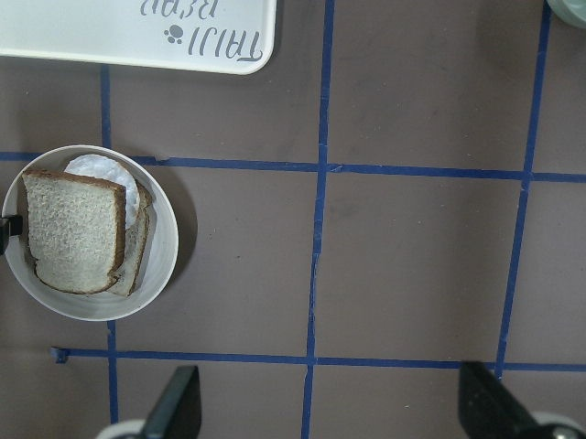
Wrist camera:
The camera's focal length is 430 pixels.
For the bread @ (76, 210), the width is 4.3 inches.
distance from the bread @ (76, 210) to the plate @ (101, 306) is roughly 5.0 inches
